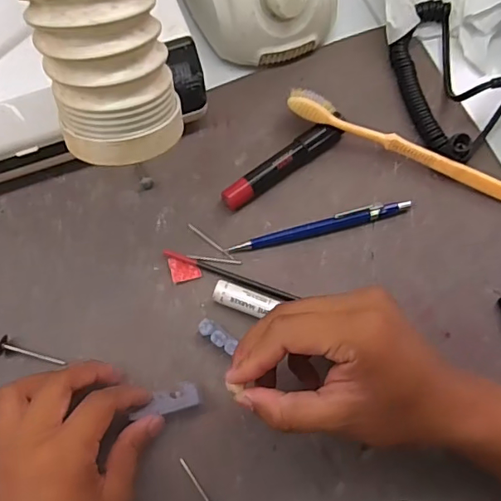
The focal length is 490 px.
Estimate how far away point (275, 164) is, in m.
0.356
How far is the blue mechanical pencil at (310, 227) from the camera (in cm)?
35.8
